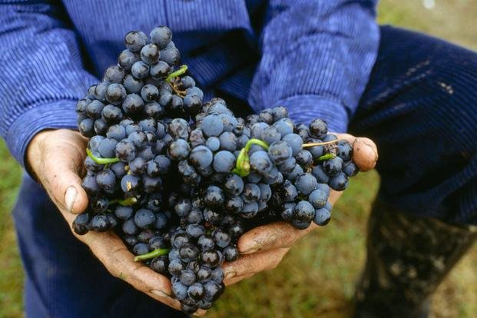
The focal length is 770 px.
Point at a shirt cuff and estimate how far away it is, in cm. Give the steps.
Location: (316, 110)
Edges: (275, 102), (348, 120)
Apparent size = √((348 − 275)² + (120 − 102)²) = 75 px
True size ≈ 6.5 cm
Depth = focal length × true size ÷ apparent size = 770 × 6.5 ÷ 75 = 66.7 cm
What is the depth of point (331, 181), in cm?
55.3
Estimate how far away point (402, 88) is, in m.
0.698
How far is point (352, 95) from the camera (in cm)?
69.4
